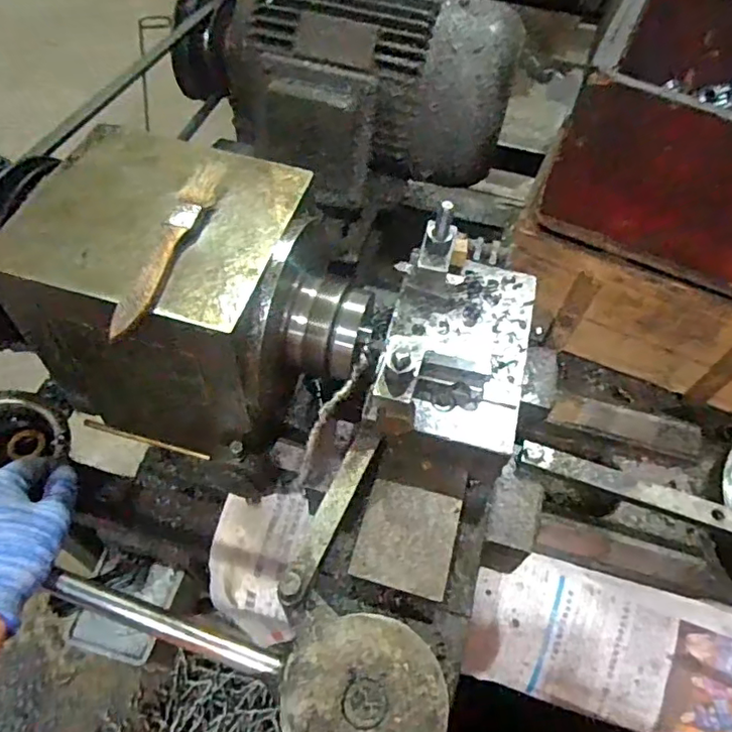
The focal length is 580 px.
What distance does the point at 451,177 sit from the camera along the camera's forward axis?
65.9 centimetres

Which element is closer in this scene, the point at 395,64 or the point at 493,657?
the point at 493,657

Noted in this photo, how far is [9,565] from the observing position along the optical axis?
1.229 feet

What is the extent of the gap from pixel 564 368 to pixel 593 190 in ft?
0.802

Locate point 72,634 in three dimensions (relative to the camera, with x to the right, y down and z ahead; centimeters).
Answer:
(-28.7, 26.3, 57.0)

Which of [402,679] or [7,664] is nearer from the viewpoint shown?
[402,679]

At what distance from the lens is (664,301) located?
23.32 inches

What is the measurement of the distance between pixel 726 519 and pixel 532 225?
1.047 feet

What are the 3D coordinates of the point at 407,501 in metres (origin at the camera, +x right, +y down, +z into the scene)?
(0.031, 0.102, 0.437)

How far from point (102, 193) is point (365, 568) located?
12.61 inches

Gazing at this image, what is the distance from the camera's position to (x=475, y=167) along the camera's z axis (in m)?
0.635

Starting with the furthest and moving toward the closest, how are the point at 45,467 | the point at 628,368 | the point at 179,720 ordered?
the point at 179,720 > the point at 628,368 > the point at 45,467

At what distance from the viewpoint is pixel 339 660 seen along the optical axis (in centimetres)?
36.8

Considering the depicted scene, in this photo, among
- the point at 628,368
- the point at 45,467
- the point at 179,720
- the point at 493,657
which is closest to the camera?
the point at 45,467

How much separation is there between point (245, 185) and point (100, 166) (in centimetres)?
10.8

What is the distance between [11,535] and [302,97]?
0.448m

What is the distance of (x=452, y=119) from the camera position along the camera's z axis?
0.605 m

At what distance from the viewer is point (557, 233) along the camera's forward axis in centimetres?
58.3

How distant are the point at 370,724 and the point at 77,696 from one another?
1.052 meters

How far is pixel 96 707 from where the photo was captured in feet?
3.677

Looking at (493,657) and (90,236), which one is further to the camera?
(493,657)

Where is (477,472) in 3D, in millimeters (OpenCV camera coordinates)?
(88, 84, 460)

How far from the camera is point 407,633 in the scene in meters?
0.375
